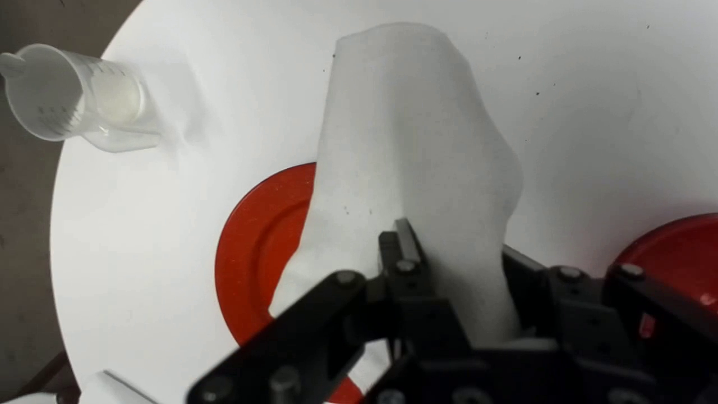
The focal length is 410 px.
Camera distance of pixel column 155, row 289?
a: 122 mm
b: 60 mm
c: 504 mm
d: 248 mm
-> c: 504 mm
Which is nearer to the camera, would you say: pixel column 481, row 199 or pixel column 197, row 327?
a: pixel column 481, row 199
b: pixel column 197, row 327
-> a: pixel column 481, row 199
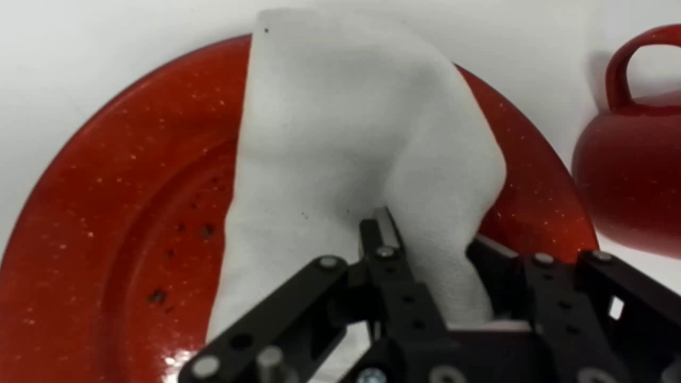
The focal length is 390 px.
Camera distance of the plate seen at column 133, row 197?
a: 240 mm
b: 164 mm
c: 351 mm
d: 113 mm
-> b: 164 mm
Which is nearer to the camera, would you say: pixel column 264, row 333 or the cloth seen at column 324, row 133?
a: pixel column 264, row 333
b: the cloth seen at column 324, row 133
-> a: pixel column 264, row 333
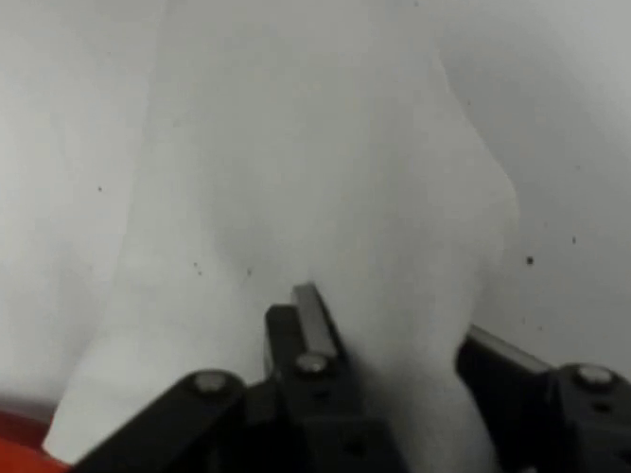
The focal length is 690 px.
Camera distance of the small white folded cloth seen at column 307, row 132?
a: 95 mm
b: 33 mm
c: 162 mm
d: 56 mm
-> c: 162 mm
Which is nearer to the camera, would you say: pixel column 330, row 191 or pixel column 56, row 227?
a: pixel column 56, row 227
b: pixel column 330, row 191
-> b: pixel column 330, row 191
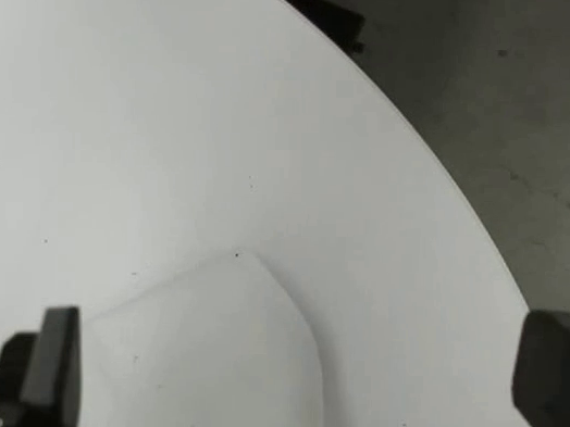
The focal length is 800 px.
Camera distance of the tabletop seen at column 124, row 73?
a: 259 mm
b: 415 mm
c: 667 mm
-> b: 415 mm
